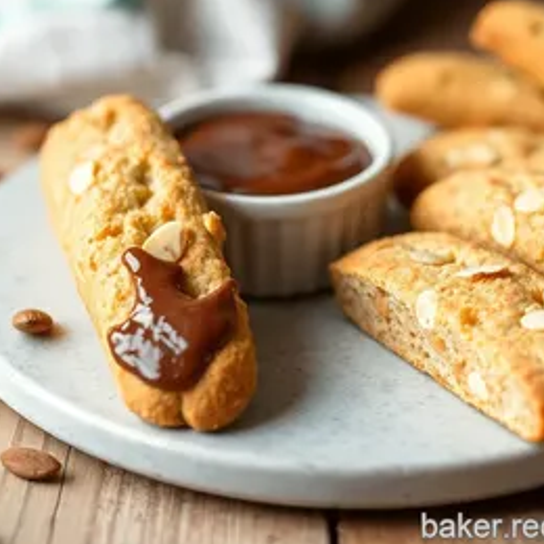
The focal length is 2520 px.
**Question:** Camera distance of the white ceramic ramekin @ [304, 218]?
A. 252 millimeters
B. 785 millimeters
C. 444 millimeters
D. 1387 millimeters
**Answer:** B. 785 millimeters

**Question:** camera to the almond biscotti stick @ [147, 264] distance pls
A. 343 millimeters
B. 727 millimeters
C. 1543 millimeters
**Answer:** B. 727 millimeters

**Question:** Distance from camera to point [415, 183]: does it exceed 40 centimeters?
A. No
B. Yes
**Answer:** B. Yes

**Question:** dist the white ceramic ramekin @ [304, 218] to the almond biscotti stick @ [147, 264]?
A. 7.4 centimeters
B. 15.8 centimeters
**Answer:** A. 7.4 centimeters

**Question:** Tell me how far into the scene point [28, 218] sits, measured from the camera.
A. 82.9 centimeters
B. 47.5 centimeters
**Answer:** A. 82.9 centimeters

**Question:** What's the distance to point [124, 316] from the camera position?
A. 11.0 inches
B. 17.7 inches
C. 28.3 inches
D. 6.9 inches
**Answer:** C. 28.3 inches

